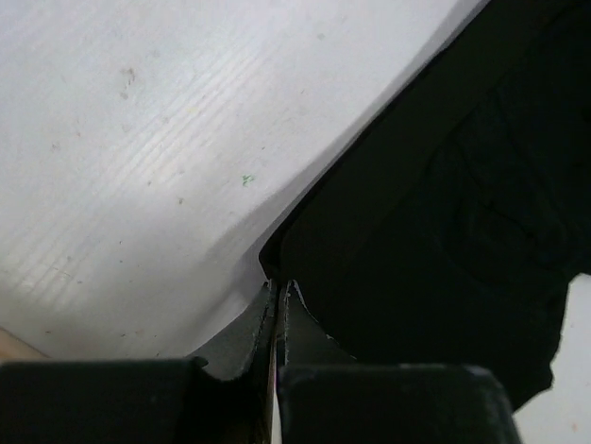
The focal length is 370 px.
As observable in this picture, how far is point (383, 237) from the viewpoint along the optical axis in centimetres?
20.7

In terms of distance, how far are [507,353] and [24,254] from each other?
0.28 m

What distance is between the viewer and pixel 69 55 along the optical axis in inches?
5.94

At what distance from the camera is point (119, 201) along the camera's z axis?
15.9 cm

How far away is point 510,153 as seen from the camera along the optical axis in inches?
9.36

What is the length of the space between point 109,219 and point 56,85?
0.188 feet

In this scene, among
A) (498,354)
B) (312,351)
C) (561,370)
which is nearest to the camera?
(312,351)

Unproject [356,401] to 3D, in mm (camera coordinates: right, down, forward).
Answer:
(5, 15, 31)

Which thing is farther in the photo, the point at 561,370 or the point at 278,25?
the point at 561,370

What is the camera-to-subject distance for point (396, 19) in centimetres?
21.0

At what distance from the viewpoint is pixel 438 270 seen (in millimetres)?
220

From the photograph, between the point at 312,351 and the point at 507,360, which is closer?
the point at 312,351

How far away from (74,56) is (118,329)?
0.12 metres

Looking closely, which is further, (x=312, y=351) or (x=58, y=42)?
(x=58, y=42)

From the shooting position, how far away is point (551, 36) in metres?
0.24

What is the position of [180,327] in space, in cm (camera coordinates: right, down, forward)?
(-5.3, 4.9, 17.0)

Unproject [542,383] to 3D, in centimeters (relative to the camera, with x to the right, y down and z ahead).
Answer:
(17.5, 11.4, 25.4)

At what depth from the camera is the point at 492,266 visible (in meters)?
0.23

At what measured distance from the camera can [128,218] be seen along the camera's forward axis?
0.16 metres

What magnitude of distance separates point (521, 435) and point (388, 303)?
6.48 inches

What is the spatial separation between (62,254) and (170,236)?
4.3cm

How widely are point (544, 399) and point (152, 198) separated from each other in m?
0.31

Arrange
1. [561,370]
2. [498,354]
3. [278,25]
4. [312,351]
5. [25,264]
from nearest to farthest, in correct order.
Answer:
[312,351], [25,264], [278,25], [498,354], [561,370]
